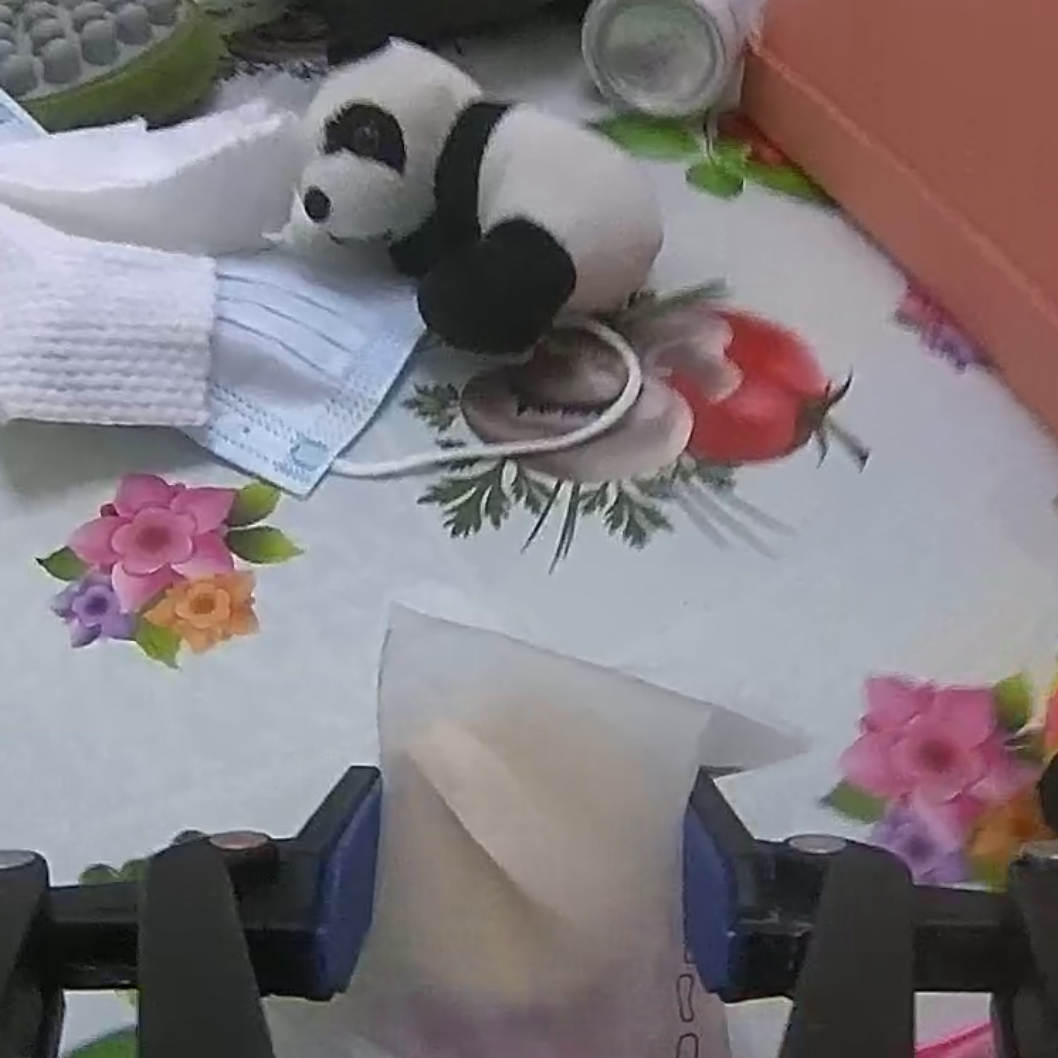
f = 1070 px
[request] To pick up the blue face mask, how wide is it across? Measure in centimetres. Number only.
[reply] 4.7
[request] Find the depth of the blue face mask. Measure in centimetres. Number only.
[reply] 26.4
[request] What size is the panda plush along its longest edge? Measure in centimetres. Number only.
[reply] 9.9
